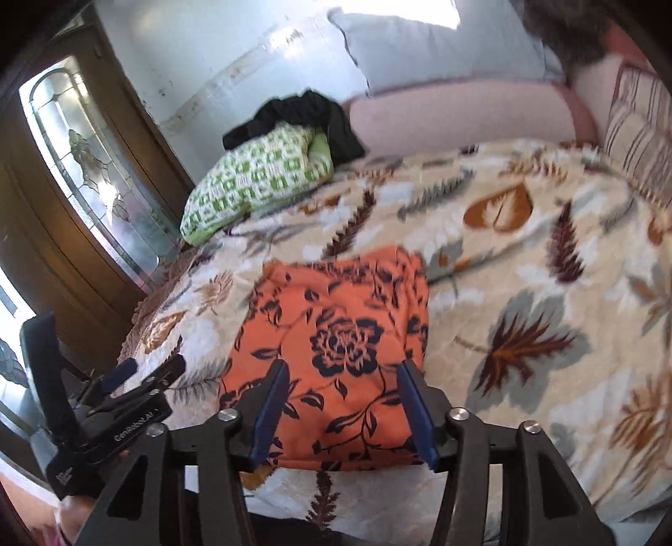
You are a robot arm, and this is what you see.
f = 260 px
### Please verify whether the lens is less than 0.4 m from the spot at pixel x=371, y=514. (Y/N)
Y

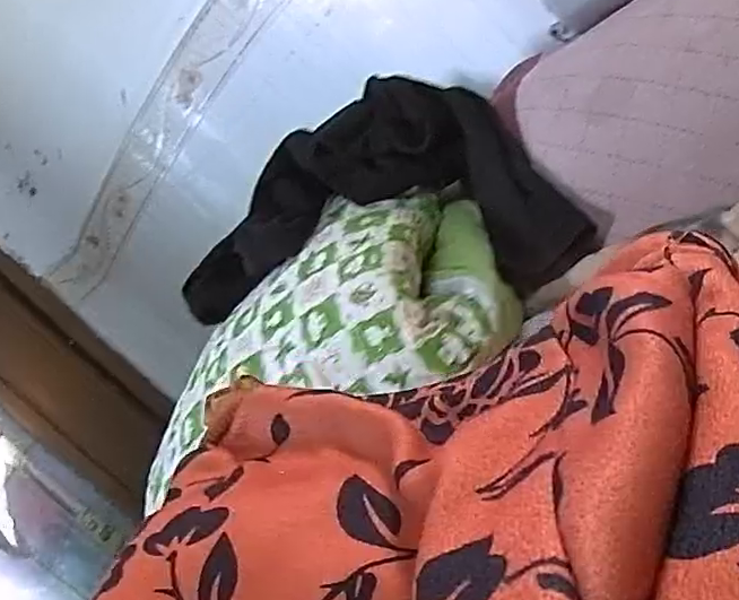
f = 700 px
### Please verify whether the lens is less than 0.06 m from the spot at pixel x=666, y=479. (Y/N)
N

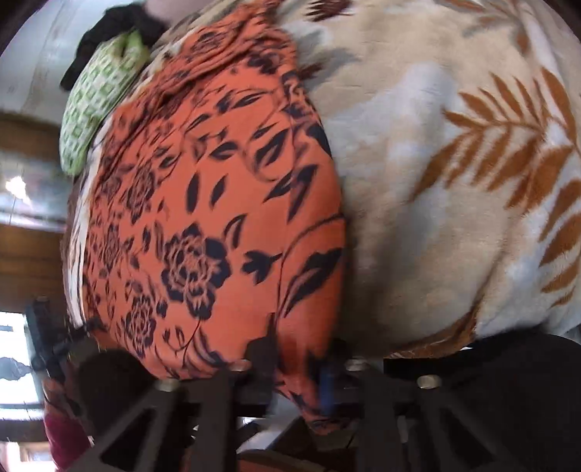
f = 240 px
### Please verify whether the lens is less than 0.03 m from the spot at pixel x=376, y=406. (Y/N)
N

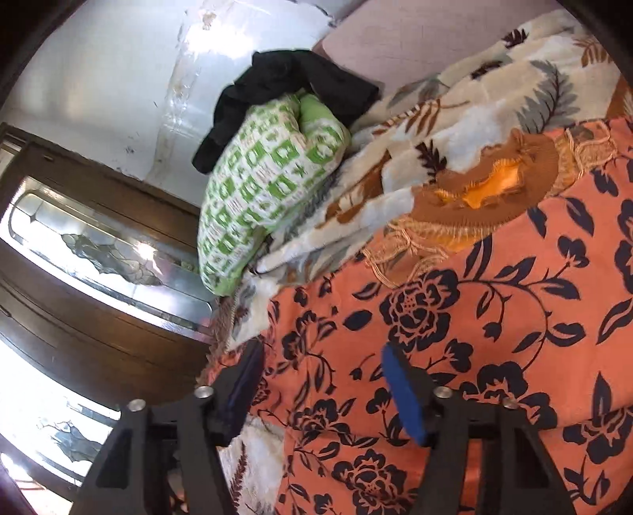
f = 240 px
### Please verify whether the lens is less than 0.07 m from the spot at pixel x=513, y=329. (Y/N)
N

